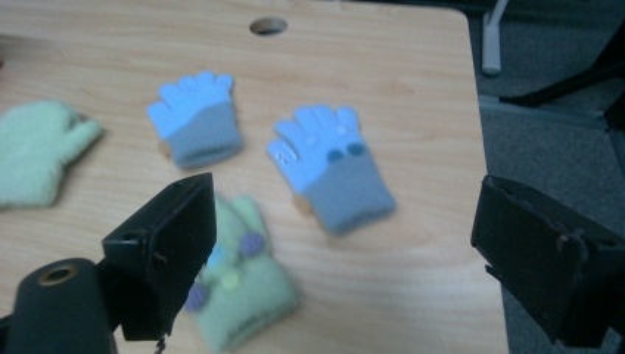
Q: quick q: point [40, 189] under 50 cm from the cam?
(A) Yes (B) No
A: A
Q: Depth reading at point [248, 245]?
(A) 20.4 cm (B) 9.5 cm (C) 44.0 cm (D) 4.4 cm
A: A
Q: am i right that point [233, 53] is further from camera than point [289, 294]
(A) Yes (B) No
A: A
